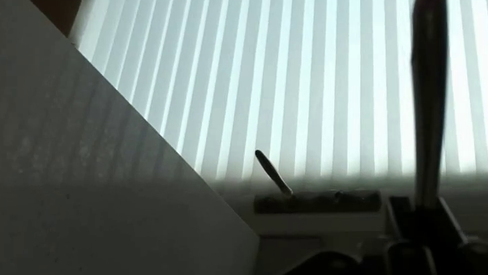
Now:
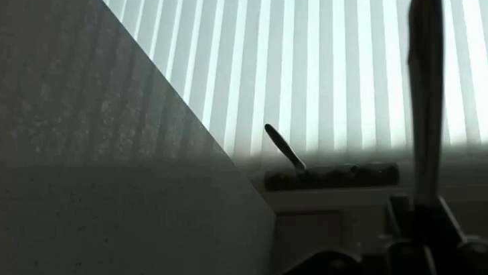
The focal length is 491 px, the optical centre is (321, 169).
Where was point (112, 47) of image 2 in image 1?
[93, 97]
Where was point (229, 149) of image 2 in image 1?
[221, 173]
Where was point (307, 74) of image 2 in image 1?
[298, 103]
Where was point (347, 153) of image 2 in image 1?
[332, 180]
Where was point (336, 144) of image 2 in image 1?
[322, 171]
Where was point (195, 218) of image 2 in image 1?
[172, 245]
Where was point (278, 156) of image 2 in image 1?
[267, 181]
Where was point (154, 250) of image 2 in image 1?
out of view
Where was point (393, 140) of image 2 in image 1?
[377, 168]
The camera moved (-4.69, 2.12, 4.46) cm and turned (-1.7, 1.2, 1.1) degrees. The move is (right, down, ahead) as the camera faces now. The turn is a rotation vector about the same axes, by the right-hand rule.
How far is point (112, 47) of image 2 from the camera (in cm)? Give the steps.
In image 1: (93, 97)
Lens distortion: small
Corrected for the turn = (93, 97) rotated by (1.7, -1.2, -1.1) degrees = (78, 86)
Shift in y = 86 - 47 = 39 px
Pixels from centre = 86 - 169 = -83 px
Depth = (focal length * move down - pixels from centre * move ahead) / shift = (491 * 2.12 - (-83) * 4.46) / 39 = (1040.92 - (-370.18)) / 39 = 1411.1 / 39 = 36.2 cm
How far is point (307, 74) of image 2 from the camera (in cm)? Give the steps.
In image 1: (298, 103)
Lens distortion: small
Corrected for the turn = (298, 103) rotated by (1.7, -1.2, -1.1) degrees = (286, 89)
Shift in x = 286 - 307 = -21 px
Pixels from centre = 286 - 321 = -35 px
Depth = (focal length * move right - pixels from centre * move ahead) / shift = (491 * (-4.69) - (-35) * 4.46) / (-21) = (-2302.79 - (-156.1)) / (-21) = -2146.69 / (-21) = 102.2 cm
